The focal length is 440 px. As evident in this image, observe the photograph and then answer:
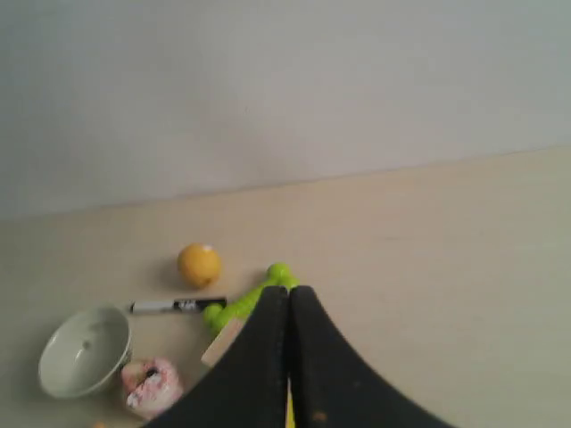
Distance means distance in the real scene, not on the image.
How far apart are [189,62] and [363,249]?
0.357 metres

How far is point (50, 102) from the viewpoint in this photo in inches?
27.30

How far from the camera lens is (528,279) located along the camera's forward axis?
0.523 metres

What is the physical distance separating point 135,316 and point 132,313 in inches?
0.43

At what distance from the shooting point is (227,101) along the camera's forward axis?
653 millimetres

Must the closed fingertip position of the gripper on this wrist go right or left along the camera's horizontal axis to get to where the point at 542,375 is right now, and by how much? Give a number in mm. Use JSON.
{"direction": "right", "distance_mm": 259}

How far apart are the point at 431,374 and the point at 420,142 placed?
337mm

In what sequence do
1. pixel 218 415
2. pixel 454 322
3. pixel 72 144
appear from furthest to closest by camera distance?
pixel 72 144, pixel 454 322, pixel 218 415

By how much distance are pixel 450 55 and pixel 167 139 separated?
1.452ft

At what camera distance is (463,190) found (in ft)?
2.130

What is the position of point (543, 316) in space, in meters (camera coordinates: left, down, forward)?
(-0.286, 0.132, 0.488)

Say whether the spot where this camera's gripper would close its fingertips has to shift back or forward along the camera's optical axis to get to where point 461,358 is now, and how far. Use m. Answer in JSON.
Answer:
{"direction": "forward", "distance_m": 0.362}

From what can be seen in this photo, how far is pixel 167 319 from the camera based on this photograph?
0.625 m

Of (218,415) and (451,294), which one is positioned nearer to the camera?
(218,415)

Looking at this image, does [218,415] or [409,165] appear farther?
[409,165]

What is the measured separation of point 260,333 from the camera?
9.0 cm

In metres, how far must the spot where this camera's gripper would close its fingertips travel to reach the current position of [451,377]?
0.424

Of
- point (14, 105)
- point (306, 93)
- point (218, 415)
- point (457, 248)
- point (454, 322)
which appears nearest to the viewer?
point (218, 415)

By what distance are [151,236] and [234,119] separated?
263 millimetres

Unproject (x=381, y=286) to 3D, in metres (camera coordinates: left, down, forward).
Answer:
(-0.127, 0.118, 0.576)

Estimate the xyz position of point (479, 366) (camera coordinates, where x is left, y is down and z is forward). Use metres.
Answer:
(-0.208, 0.180, 0.472)

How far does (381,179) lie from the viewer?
71.4 cm

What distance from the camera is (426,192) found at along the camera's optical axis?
26.28 inches

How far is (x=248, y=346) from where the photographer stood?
85mm

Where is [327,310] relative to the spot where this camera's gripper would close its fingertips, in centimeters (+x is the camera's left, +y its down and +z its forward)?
(-5.5, 11.5, 45.3)

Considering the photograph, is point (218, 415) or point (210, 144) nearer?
point (218, 415)

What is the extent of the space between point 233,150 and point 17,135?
37.2cm
